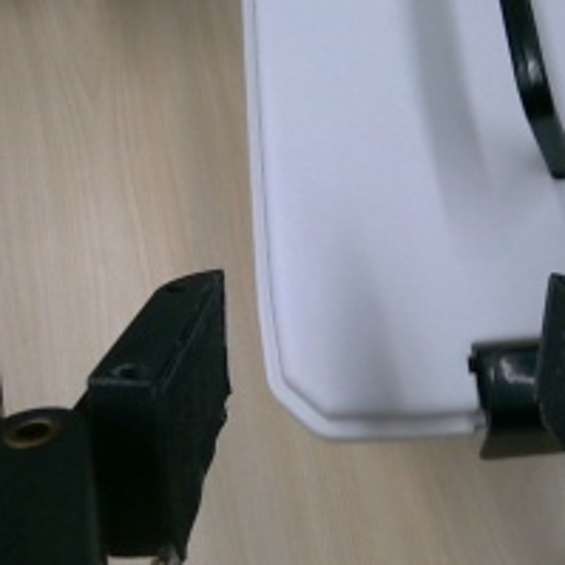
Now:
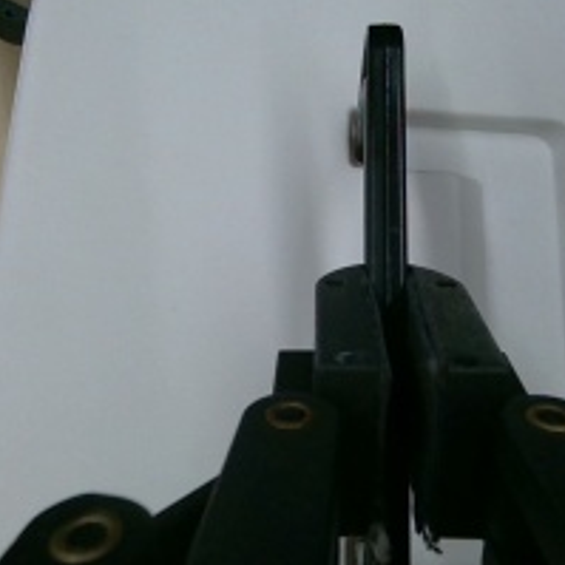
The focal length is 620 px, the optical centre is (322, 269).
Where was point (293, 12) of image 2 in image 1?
out of view
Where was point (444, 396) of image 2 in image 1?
on the gripper
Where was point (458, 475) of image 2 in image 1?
on the gripper
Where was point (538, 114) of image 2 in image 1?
out of view
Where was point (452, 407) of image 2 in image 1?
on the gripper
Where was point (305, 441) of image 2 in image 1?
on the gripper
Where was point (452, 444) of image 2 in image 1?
on the gripper
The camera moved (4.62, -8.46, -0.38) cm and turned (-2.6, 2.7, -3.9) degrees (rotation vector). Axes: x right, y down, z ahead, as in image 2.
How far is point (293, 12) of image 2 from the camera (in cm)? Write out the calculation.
Same point in image 1: out of view, so can't triangulate
Estimated depth: about 15.2 cm
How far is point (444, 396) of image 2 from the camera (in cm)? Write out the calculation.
Same point in image 1: it moves with the camera, so can't triangulate
Estimated depth: about 7.1 cm
